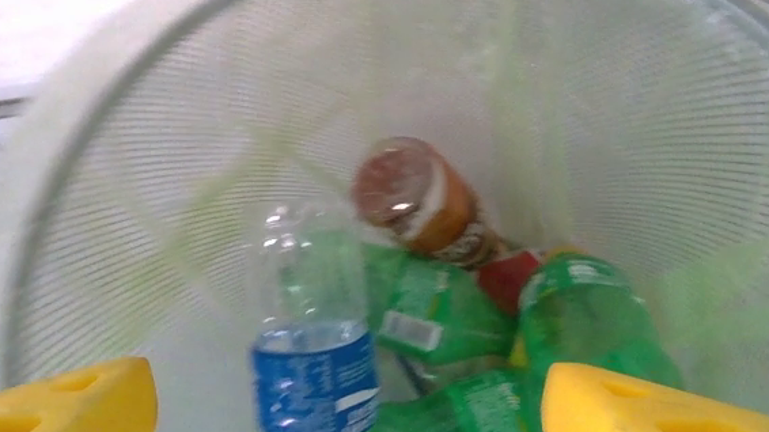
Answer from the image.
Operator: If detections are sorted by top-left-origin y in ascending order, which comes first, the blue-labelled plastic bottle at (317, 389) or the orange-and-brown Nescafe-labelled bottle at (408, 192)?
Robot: the orange-and-brown Nescafe-labelled bottle
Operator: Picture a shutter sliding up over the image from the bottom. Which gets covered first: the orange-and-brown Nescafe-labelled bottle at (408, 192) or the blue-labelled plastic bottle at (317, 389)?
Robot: the blue-labelled plastic bottle
